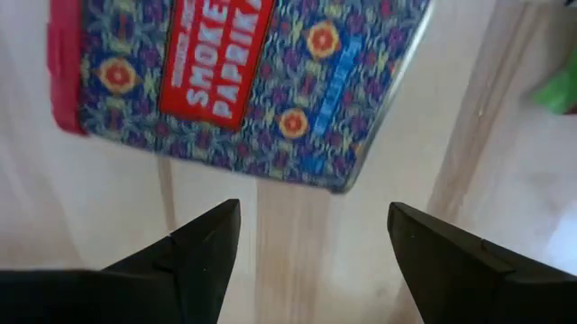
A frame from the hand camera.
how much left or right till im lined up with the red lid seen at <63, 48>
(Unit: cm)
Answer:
left by 6.0 cm
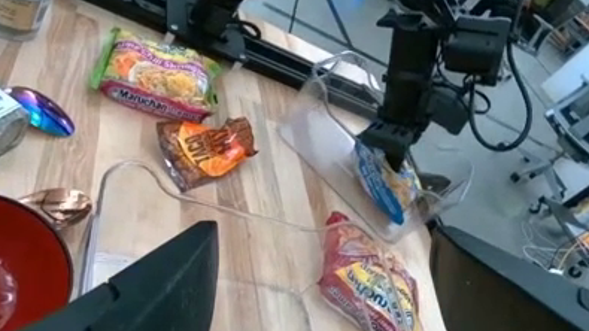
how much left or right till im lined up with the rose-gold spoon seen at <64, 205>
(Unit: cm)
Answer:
left by 18.4 cm
